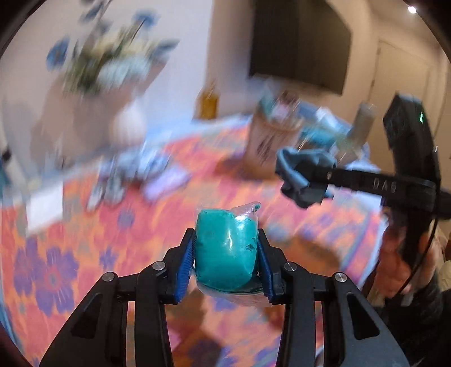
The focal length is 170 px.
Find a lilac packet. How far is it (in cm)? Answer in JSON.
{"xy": [174, 177], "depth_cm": 27.9}
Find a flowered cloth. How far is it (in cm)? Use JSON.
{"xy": [226, 336], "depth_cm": 13.0}
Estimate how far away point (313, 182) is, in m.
0.157
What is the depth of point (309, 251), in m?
0.214
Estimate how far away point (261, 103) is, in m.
0.244
